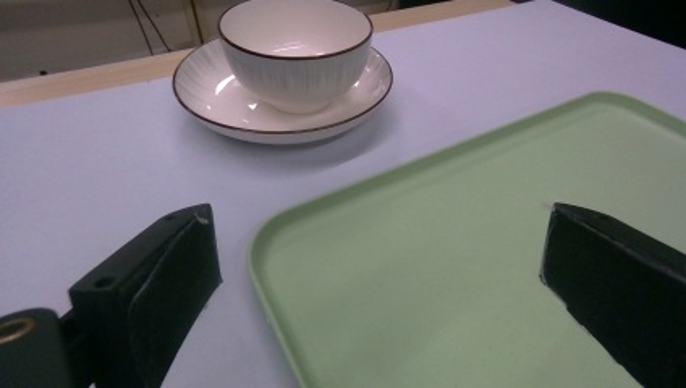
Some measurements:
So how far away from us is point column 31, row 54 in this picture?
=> I'd say 42.1 inches.
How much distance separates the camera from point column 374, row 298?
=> Approximately 7.2 inches.
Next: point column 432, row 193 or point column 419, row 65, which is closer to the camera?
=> Point column 432, row 193, by the look of it.
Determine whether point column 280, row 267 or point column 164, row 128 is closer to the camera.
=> That would be point column 280, row 267.
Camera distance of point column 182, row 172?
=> Approximately 9.6 inches.
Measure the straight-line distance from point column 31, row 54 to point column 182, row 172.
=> Around 49.1 inches.
